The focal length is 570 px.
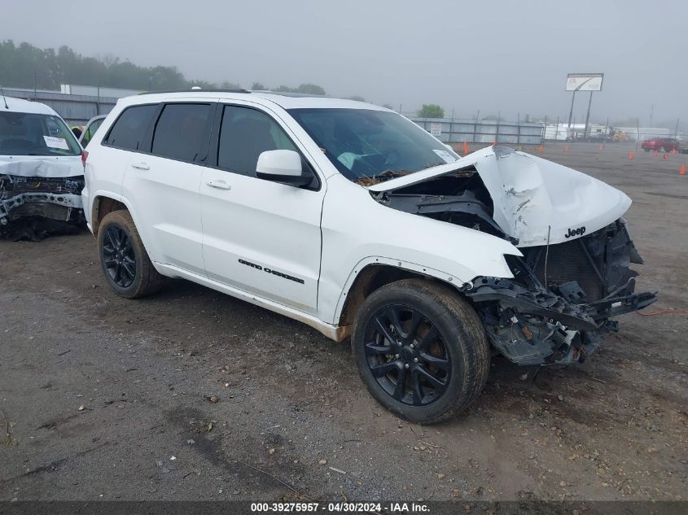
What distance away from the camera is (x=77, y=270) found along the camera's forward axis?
6.54m

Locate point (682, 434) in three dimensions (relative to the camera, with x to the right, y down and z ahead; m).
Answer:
(2.02, 1.06, 3.39)

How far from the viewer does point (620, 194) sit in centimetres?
401

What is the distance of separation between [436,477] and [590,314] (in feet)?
4.47

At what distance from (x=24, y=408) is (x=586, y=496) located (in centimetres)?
332

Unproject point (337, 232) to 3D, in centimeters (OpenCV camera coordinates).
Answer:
(-4, -16, 361)

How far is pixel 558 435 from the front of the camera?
3361 mm

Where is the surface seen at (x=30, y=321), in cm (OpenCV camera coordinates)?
(-275, 56, 497)

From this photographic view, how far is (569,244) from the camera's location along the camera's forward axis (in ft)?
12.1

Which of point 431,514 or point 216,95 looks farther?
point 216,95

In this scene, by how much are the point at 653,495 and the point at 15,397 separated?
3798 millimetres

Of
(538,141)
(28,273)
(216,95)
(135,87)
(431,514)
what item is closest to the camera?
(431,514)

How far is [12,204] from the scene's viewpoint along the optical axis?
7.33 meters

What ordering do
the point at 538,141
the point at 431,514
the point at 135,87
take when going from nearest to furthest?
the point at 431,514
the point at 135,87
the point at 538,141

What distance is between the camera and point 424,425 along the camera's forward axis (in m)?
3.43

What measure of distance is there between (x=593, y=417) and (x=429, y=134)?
280 centimetres

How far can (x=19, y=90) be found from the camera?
803 inches

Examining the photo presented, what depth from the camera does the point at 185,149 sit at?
4703 mm

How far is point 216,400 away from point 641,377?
3013mm

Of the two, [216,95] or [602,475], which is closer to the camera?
[602,475]

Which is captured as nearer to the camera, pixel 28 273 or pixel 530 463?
pixel 530 463

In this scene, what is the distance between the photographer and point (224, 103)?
4.54 m

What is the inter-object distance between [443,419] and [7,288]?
483 centimetres
